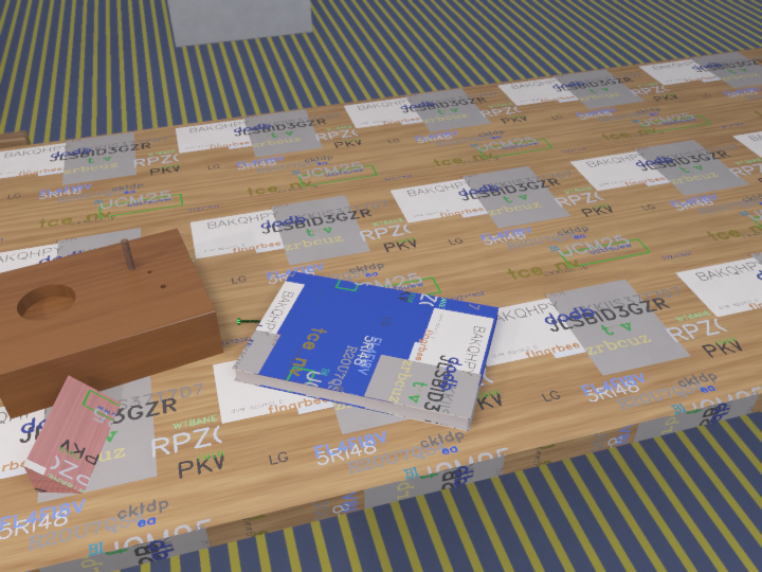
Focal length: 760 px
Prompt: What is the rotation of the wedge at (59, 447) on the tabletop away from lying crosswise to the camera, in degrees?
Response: 88

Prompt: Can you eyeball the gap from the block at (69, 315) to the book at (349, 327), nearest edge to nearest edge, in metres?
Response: 0.025

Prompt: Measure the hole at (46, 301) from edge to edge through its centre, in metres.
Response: 0.052

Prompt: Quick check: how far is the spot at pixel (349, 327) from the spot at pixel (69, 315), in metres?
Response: 0.255

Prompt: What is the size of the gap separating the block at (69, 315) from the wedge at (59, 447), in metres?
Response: 0.004

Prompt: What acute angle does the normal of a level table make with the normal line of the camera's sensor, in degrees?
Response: 51

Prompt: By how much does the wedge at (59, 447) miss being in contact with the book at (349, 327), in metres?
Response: 0.100

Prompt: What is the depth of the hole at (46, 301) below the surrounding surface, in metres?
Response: 0.015

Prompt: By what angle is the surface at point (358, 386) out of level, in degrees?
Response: 0

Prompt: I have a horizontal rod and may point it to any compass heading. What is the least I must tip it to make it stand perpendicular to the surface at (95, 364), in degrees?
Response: 0

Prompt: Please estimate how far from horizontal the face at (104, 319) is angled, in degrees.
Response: 0

